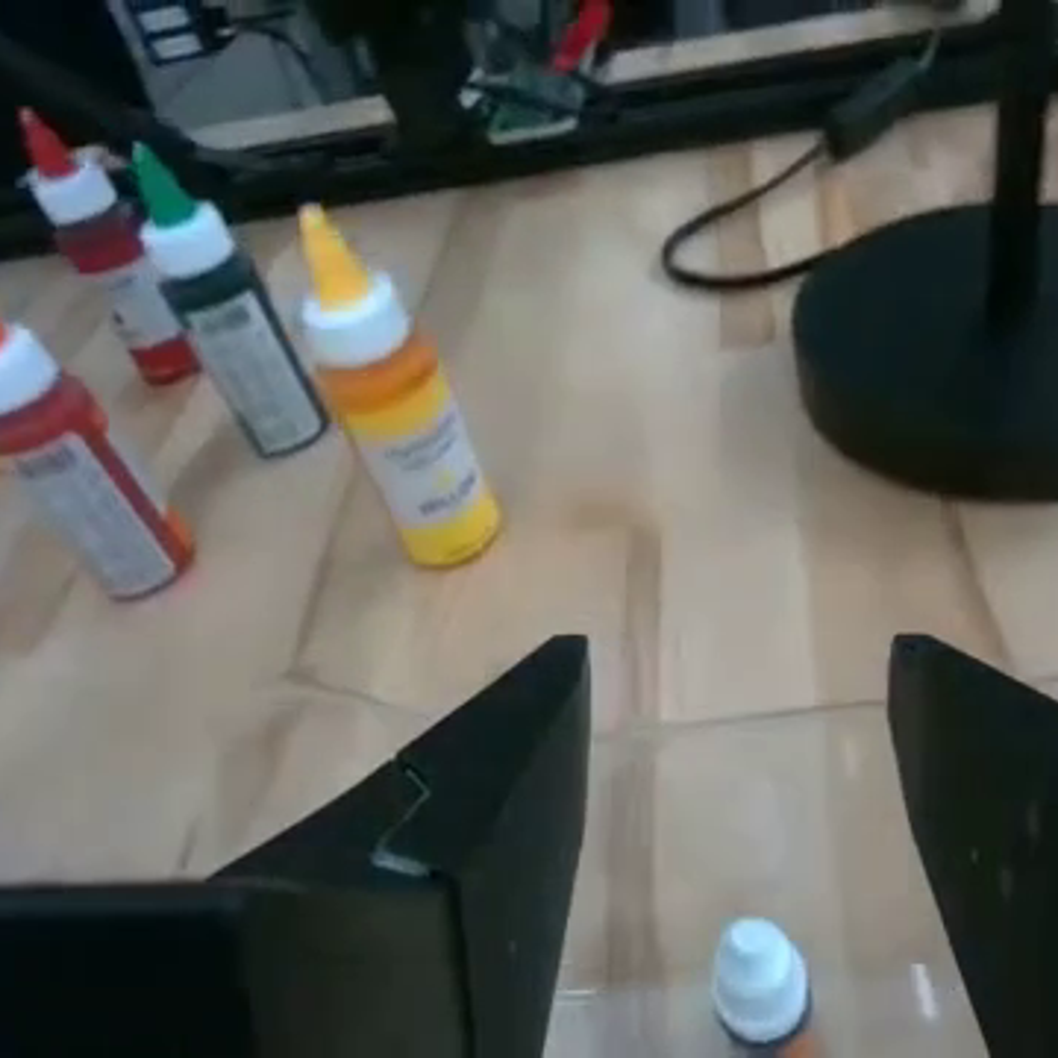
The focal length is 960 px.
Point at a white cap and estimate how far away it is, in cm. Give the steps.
Location: (762, 983)
Opposite edges: (712, 981), (806, 981)
Size in pixels = 806 − 712 = 94 px
Real size ≈ 1.7 cm
Depth = focal length × real size / size in pixels = 960 × 1.7 / 94 = 17.4 cm
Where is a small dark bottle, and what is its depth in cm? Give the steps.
Location: (213, 289)
Opposite edges: (139, 145), (297, 447)
Size in pixels = √((297 − 139)² + (447 − 145)²) = 341 px
Real size ≈ 11.9 cm
Depth = focal length × real size / size in pixels = 960 × 11.9 / 341 = 33.5 cm
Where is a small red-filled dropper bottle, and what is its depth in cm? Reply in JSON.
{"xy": [95, 218], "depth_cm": 39.7}
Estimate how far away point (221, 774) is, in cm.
27.5
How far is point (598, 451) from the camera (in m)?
0.35
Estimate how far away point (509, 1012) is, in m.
0.07
